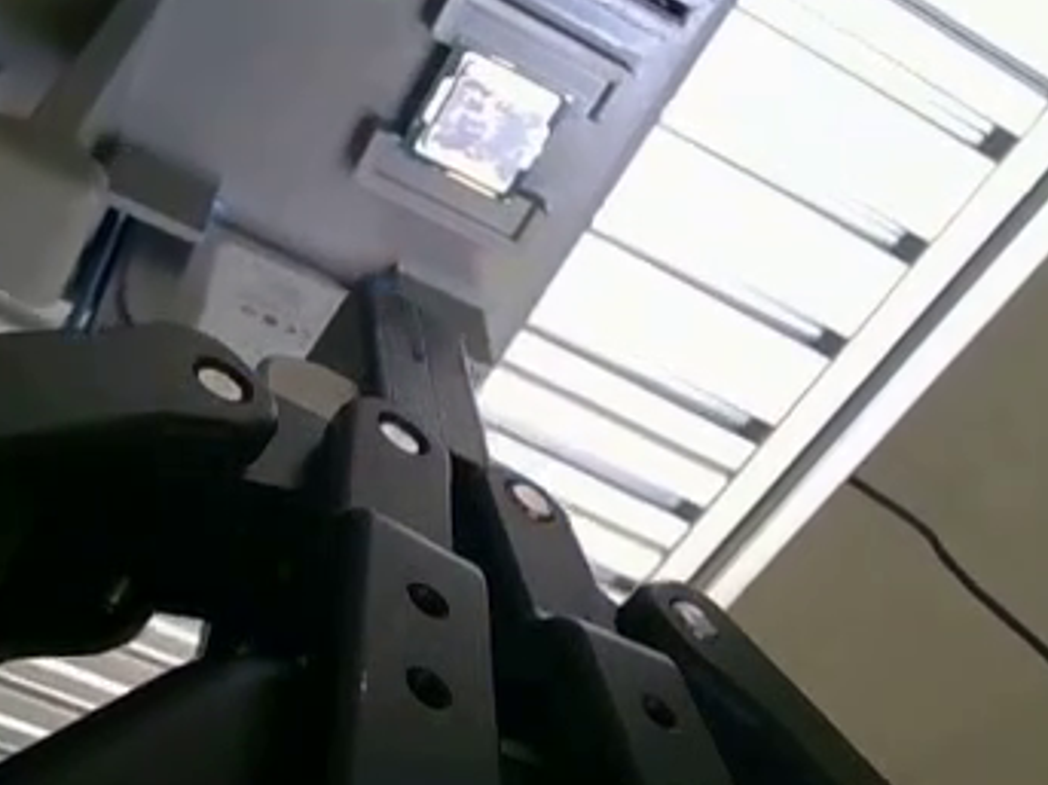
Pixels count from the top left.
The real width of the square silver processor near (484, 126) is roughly 3.5 centimeters.
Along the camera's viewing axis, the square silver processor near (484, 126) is 34.1 centimeters out.
